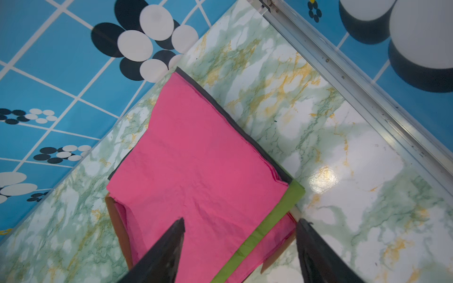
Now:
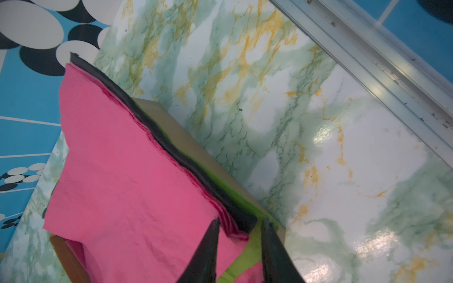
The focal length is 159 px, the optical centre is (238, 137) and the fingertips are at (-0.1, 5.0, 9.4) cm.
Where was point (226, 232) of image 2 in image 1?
[274, 178]
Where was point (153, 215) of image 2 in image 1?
[205, 184]
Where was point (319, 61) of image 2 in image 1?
[333, 97]
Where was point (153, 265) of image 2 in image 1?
[197, 223]
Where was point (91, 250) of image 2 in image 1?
[136, 213]
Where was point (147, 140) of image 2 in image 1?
[223, 123]
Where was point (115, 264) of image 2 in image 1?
[160, 223]
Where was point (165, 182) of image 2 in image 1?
[224, 155]
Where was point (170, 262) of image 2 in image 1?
[212, 220]
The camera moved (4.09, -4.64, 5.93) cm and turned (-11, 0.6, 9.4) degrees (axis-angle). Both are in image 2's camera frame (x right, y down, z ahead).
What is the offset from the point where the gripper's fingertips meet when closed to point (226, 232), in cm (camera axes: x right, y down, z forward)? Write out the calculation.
Match in image 1: (274, 178)
Lens distortion: small
Without the rotation = (274, 178) rotated by (11, -0.6, -9.4) degrees = (275, 141)
Parallax in y = 141 - 232 = -91 px
Pixels from centre = 141 - 137 = 4 px
Depth = (focal length * move down - pixels from centre * move ahead) / parallax = (159 * (-4.64) - 4 * 5.93) / (-91) = (-737.76 - 23.72) / (-91) = -761.48 / (-91) = 8.4 cm
Right of the camera ~ -0.7 cm
Down from the camera ~ 4.7 cm
From the fingertips = (right, down, depth) - fingertips = (-0.7, 4.7, 8.4) - (-0.1, 5.0, 9.4) = (-0.6, -0.3, -1.0) cm
Would the fingertips close on that exact spot? yes
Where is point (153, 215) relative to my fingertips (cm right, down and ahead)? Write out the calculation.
Match in image 1: (205, 184)
Lens distortion: small
Without the rotation = (205, 184) rotated by (11, -0.6, -9.4) degrees = (210, 157)
Parallax in y = 157 - 215 = -58 px
Pixels from centre = 157 - 137 = 20 px
Depth = (focal length * move down - pixels from centre * move ahead) / parallax = (159 * (-4.64) - 20 * 5.93) / (-58) = (-737.76 - 118.6) / (-58) = -856.36 / (-58) = 14.8 cm
Right of the camera ~ -8.0 cm
Down from the camera ~ 6.9 cm
From the fingertips = (right, down, depth) - fingertips = (-8.0, 6.9, 14.8) - (-0.1, 5.0, 9.4) = (-7.9, 1.9, 5.4) cm
Would the fingertips close on that exact spot? no
